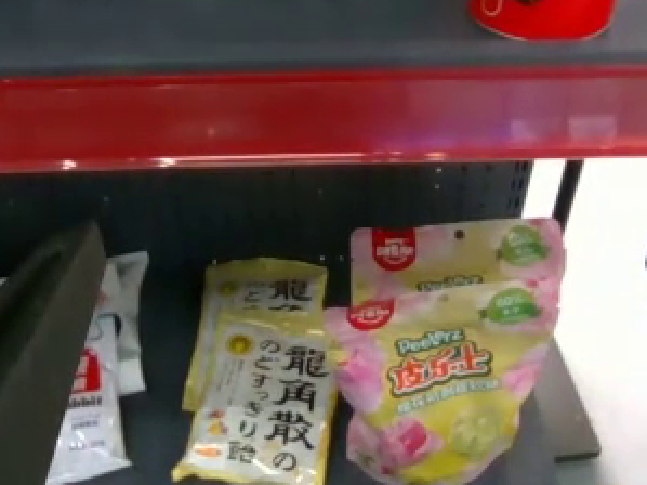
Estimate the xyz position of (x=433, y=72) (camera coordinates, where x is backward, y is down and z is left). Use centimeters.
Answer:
(-30.4, -7.2, -4.6)

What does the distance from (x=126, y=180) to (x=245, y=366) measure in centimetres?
24.0

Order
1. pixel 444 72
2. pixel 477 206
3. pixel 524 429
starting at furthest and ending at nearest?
1. pixel 477 206
2. pixel 524 429
3. pixel 444 72

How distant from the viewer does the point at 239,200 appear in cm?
77.8

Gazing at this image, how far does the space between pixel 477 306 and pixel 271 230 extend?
338 millimetres

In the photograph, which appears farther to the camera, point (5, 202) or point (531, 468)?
point (5, 202)

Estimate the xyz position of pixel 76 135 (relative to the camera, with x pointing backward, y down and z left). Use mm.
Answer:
(-309, -46, 107)

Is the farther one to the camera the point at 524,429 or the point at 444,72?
the point at 524,429

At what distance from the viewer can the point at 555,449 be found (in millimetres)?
1157

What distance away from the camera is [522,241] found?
0.561m

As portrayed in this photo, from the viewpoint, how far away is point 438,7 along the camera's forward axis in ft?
1.115

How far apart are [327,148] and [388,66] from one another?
43mm

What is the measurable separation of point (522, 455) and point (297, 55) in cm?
47.7

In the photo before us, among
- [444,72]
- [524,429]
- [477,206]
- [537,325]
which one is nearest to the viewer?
[444,72]

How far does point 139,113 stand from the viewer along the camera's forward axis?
0.305 meters

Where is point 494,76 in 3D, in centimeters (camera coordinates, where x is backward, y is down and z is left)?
(-30.6, -7.0, -7.2)

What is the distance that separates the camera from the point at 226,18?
338 mm

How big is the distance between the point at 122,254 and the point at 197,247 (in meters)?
0.086

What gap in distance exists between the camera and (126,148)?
12.24 inches

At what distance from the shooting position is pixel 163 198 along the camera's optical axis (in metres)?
0.774

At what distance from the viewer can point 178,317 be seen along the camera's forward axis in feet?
2.501

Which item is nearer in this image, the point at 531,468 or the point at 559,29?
the point at 559,29

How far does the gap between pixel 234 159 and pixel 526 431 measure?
1.535 feet
